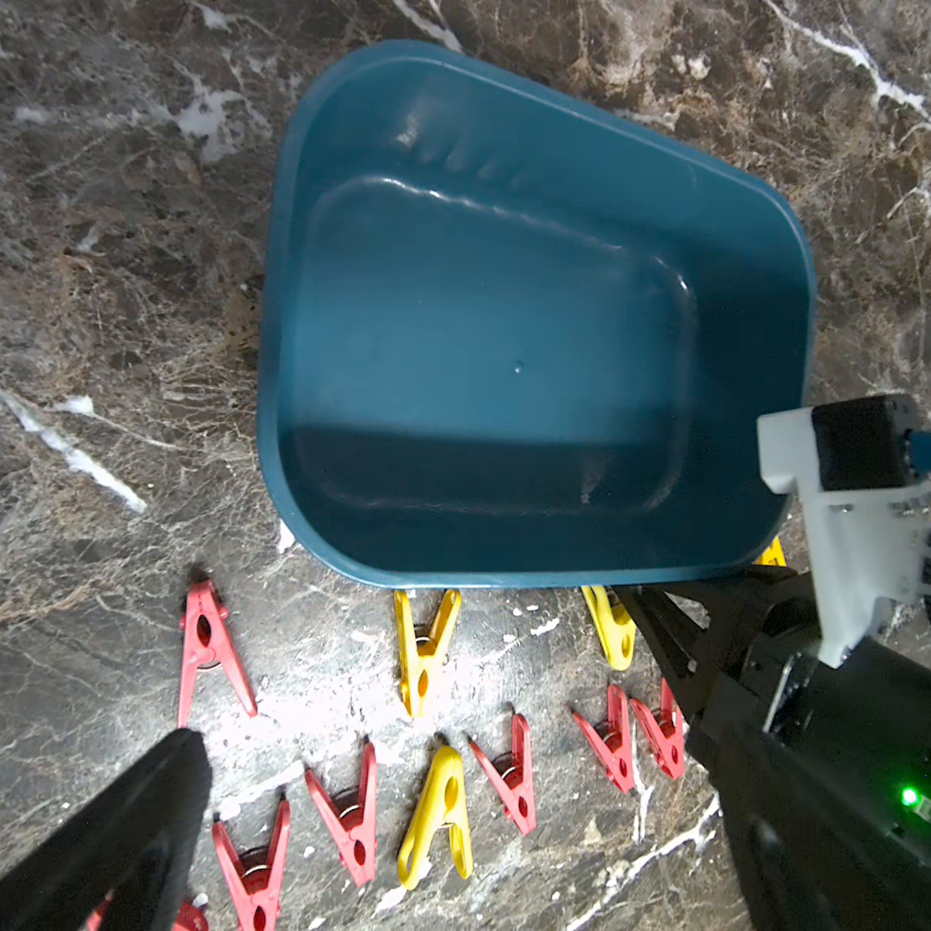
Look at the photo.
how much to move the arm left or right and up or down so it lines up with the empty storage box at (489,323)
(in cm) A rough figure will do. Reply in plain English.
About 2 centimetres right and 3 centimetres up.

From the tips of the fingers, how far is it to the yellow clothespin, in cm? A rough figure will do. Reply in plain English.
Looks like 21 centimetres.

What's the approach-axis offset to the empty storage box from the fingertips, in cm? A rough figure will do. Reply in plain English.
19 centimetres in the pointing direction.

